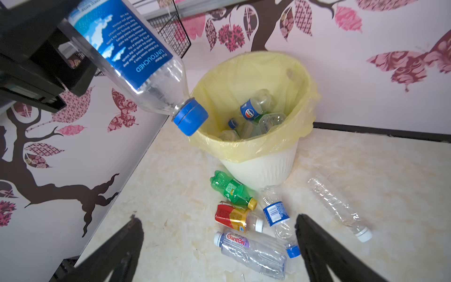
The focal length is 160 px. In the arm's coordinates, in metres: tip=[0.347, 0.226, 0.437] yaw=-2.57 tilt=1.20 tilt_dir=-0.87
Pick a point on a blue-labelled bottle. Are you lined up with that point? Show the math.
Blue-labelled bottle: pixel (105, 26)
Where the gripper would land if lowered straight down: (269, 264)
Offset right in the picture ≈ -0.059 m
Offset up in the picture ≈ 0.113 m
Picture right, in the arm's axes = (cos(yaw), sin(yaw)) = (cos(-2.57), sin(-2.57)) = (-0.841, -0.541)
Picture up, in the arm's axes = (-sin(yaw), cos(yaw)) = (0.541, -0.841)
Move = offset right · picture right + offset up · picture up = -0.059 · (-0.841, -0.541) + 0.113 · (0.541, -0.841) = (0.111, -0.063) m
Target = tip + move = (0.347, 0.226) + (0.111, -0.063) = (0.458, 0.163) m
Distance to move = √(0.111² + (-0.063)²) = 0.128 m
Lined up (within 0.02 m)? 0.128 ≥ 0.02, so no
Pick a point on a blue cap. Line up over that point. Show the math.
Blue cap: pixel (191, 116)
Where the gripper would land if lowered straight down: (269, 264)
Offset right in the picture ≈ -0.020 m
Offset up in the picture ≈ 0.082 m
Picture right, in the arm's axes = (cos(yaw), sin(yaw)) = (cos(-2.57), sin(-2.57)) = (-0.841, -0.541)
Picture up, in the arm's axes = (-sin(yaw), cos(yaw)) = (0.541, -0.841)
Move = offset right · picture right + offset up · picture up = -0.020 · (-0.841, -0.541) + 0.082 · (0.541, -0.841) = (0.061, -0.058) m
Target = tip + move = (0.347, 0.226) + (0.061, -0.058) = (0.408, 0.168) m
Distance to move = √(0.061² + (-0.058)²) = 0.084 m
Lined up to begin with (within 0.02 m)? 0.084 ≥ 0.02, so no
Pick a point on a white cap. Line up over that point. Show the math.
White cap: pixel (364, 235)
Where the gripper would land if lowered straight down: (269, 264)
Offset right in the picture ≈ 0.216 m
Offset up in the picture ≈ 0.042 m
Picture right, in the arm's axes = (cos(yaw), sin(yaw)) = (cos(-2.57), sin(-2.57)) = (-0.841, -0.541)
Picture up, in the arm's axes = (-sin(yaw), cos(yaw)) = (0.541, -0.841)
Move = offset right · picture right + offset up · picture up = 0.216 · (-0.841, -0.541) + 0.042 · (0.541, -0.841) = (-0.159, -0.152) m
Target = tip + move = (0.347, 0.226) + (-0.159, -0.152) = (0.188, 0.074) m
Distance to move = √((-0.159)² + (-0.152)²) = 0.220 m
Lined up to begin with (within 0.02 m)? 0.220 ≥ 0.02, so no
